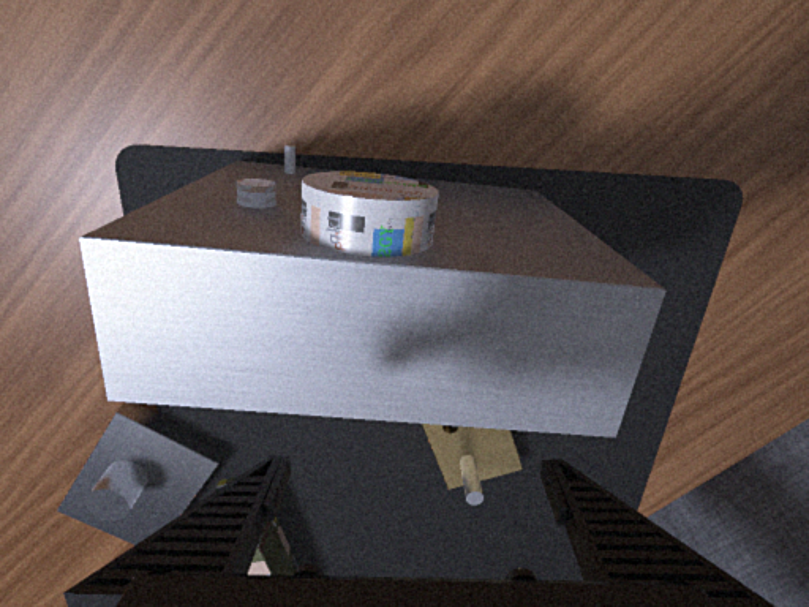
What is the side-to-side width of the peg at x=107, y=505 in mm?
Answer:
29
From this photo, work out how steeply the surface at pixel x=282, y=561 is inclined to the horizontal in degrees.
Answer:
90
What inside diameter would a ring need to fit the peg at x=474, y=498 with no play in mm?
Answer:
12
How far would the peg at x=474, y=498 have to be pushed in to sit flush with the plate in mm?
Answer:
35
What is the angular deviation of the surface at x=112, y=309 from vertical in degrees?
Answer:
90
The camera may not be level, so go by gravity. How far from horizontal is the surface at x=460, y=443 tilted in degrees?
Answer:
0
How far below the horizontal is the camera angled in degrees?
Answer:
66
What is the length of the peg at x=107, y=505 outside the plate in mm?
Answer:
28
